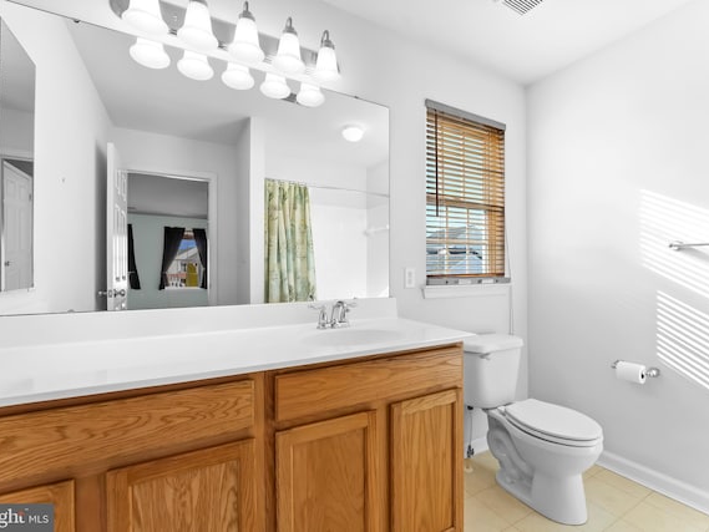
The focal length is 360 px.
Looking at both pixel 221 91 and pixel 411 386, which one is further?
pixel 221 91

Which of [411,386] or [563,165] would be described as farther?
[563,165]

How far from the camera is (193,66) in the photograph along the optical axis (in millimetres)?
1446

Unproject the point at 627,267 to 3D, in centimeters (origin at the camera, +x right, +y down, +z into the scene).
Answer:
(150, 1, 191)

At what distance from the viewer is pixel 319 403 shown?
109 cm

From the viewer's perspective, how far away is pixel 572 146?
7.14 feet

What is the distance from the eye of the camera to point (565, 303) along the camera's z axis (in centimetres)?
222

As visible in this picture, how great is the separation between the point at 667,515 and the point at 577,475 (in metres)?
0.48

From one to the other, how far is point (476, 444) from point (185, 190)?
214cm

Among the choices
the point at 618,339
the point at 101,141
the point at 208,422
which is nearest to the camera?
the point at 208,422

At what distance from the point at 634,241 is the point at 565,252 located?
0.39 m

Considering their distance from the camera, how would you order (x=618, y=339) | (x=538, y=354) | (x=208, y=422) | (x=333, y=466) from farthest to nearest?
(x=538, y=354) → (x=618, y=339) → (x=333, y=466) → (x=208, y=422)

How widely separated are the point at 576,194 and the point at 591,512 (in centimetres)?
169

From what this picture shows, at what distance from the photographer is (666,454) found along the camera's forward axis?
1.77 m

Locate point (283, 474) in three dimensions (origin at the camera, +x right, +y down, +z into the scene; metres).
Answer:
(-0.20, 0.60, 1.04)

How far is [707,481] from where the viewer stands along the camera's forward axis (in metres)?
1.62

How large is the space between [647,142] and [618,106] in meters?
0.28

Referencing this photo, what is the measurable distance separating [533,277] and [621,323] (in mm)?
584

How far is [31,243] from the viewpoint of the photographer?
3.94 feet

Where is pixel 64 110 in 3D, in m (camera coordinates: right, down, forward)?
(-1.00, -0.54, 1.27)

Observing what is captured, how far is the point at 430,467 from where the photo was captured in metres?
1.30

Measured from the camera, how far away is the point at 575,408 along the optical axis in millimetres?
2173
